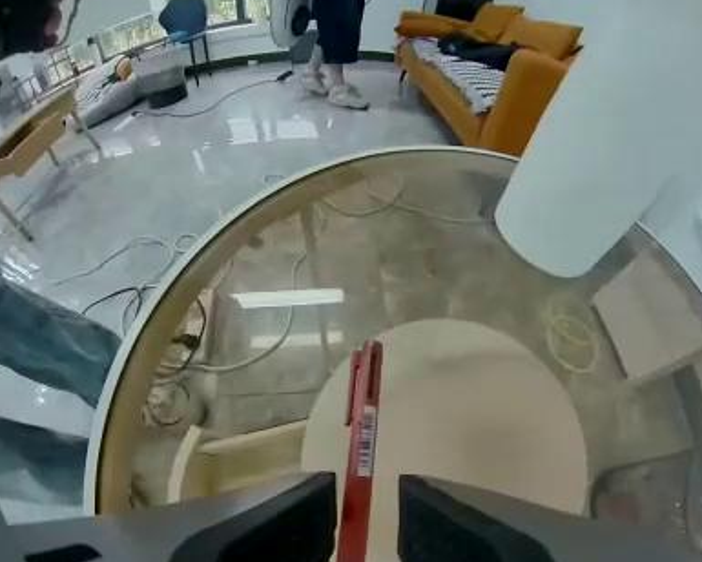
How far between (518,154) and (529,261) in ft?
2.528

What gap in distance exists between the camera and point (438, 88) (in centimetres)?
106.0

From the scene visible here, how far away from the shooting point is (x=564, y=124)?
0.134 meters

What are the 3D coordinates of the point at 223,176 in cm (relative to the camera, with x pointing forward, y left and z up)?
(103.5, 49.0, 41.8)

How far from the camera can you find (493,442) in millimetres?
313

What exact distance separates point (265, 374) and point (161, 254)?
0.544 metres

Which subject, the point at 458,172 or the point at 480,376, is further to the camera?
the point at 480,376

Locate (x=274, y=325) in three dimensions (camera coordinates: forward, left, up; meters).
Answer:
(0.649, 0.185, -0.103)

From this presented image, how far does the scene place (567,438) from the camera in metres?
0.308

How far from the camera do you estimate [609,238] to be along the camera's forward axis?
0.144 m

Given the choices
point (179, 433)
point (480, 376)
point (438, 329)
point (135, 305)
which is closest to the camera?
point (480, 376)

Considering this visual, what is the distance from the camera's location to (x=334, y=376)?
0.374 meters

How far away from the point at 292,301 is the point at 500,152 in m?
0.744

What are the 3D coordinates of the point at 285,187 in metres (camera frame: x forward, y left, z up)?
(0.224, 0.053, 0.077)

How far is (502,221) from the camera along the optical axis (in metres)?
0.202

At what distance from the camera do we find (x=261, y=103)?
1.509 metres

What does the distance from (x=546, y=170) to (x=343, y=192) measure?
16.0cm

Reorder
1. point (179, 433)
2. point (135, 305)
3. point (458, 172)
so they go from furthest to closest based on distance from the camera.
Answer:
point (135, 305) → point (179, 433) → point (458, 172)

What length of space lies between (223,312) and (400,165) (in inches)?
22.75

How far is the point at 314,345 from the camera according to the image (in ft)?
2.039

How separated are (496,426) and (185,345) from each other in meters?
0.652

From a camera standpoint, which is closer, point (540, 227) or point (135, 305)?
point (540, 227)

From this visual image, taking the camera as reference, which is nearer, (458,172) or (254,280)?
(458,172)
